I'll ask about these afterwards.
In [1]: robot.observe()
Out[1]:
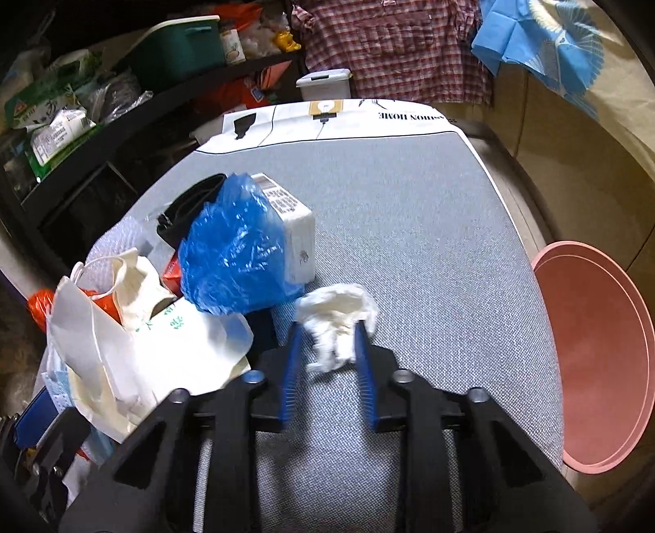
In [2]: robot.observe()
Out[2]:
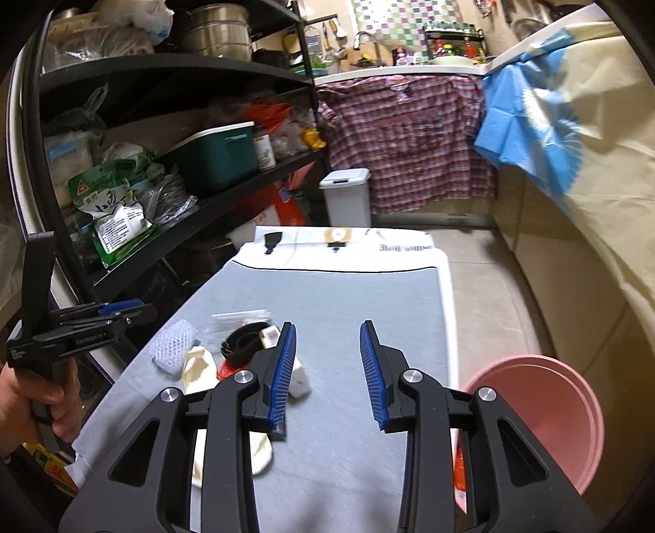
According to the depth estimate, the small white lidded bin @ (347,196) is 1028 mm from the camera.
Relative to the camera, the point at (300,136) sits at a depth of 1075 mm.
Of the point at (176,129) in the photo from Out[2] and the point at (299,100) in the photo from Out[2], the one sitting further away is the point at (299,100) in the photo from Out[2].
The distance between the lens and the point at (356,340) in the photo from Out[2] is 320 mm.
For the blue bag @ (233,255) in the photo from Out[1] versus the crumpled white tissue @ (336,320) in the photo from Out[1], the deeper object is the crumpled white tissue.
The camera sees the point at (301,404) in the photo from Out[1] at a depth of 117 mm.
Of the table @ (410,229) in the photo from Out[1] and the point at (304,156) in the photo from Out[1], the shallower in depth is the table @ (410,229) in the photo from Out[1].
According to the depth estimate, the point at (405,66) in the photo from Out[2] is 809 mm from the camera.
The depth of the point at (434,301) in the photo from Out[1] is 139 mm.
